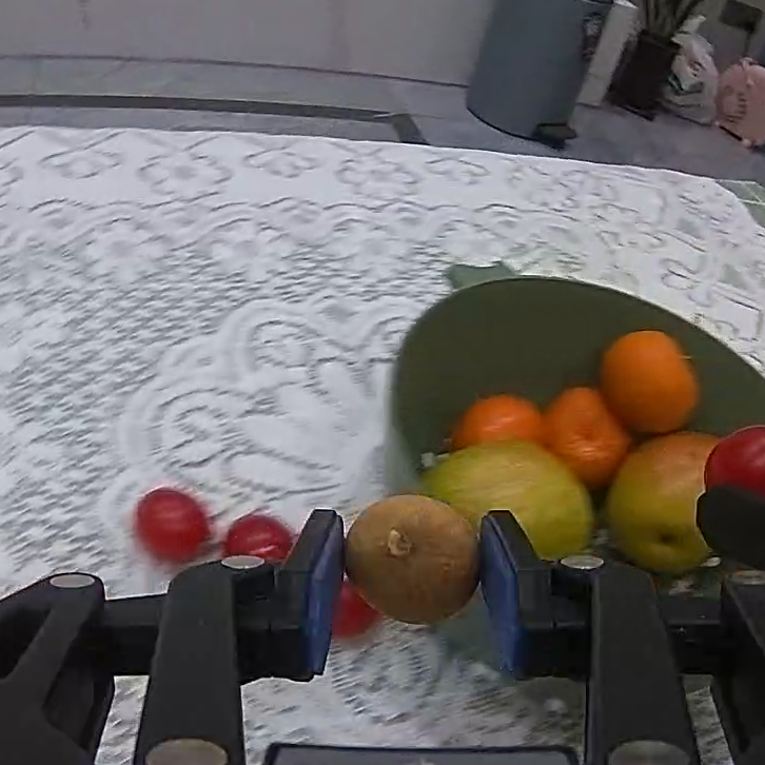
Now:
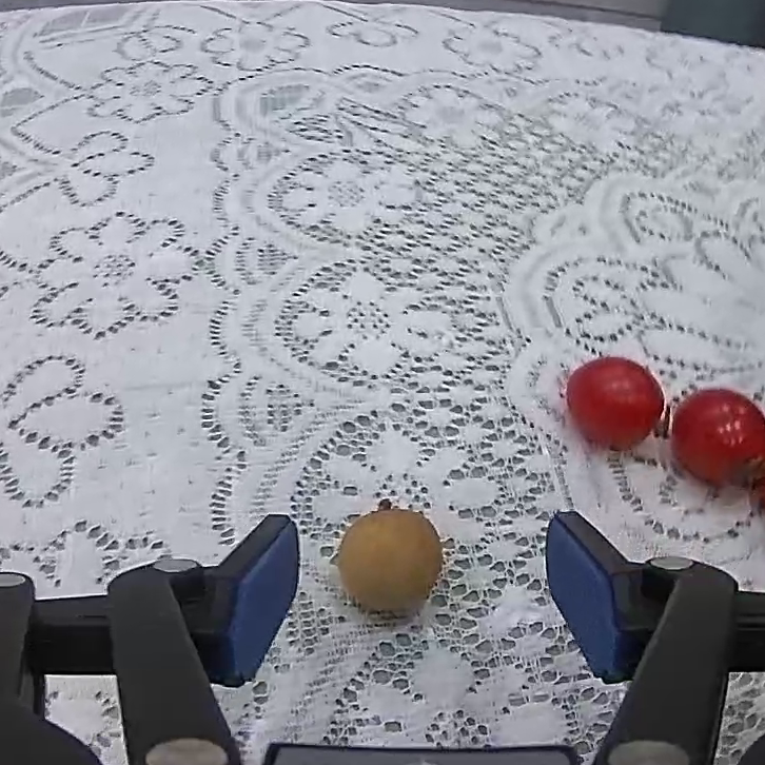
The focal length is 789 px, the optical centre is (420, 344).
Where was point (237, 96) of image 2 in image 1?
out of view
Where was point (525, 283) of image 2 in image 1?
[139, 416]
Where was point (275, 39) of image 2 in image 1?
out of view
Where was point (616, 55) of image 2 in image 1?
[308, 171]
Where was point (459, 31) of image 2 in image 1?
[161, 155]
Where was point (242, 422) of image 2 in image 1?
out of view
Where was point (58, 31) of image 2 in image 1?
out of view
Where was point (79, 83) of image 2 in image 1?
out of view
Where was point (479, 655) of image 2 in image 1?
hidden
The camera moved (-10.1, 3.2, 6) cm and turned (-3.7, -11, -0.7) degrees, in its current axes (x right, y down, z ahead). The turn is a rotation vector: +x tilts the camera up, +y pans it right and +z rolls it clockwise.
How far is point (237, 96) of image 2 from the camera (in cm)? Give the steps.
Same point in image 1: out of view, so can't triangulate
Depth by eye ≈ 37.3 cm
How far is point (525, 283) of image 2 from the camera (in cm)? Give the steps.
Same point in image 1: (139, 416)
Lens distortion: too large to triangulate
Depth by eye ≈ 30.0 cm
